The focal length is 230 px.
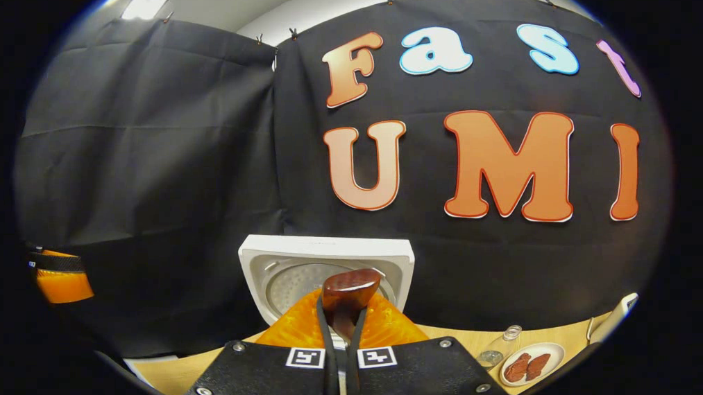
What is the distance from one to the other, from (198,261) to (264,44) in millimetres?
1091

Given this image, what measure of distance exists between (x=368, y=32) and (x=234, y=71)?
21.57 inches

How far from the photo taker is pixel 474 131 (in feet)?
1.48

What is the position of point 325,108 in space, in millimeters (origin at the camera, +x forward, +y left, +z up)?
(688, 84, 340)

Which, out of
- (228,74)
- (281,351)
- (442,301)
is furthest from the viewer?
(228,74)

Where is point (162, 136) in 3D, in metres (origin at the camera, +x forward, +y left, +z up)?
(0.468, 0.576, 0.204)

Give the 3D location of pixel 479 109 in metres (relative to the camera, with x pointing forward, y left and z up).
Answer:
(0.435, -0.319, 0.239)

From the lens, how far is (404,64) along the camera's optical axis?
512 millimetres

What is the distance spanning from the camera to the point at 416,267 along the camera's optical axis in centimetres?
58.3

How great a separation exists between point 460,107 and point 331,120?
1.332ft

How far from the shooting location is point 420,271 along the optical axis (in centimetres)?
57.6

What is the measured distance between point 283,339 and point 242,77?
972 millimetres

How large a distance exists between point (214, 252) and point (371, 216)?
1.762 ft

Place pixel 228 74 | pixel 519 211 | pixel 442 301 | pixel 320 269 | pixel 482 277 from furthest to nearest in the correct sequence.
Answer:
pixel 228 74 > pixel 442 301 > pixel 482 277 > pixel 519 211 > pixel 320 269

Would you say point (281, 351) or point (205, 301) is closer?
point (281, 351)

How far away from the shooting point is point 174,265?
493 millimetres

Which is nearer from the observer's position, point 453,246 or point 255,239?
point 255,239

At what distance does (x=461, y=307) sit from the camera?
1.682 ft

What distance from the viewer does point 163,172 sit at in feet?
1.57

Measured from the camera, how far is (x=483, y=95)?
422 millimetres

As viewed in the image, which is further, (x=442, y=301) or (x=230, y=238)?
(x=230, y=238)

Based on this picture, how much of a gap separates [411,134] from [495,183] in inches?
10.18

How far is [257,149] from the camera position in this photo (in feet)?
2.56
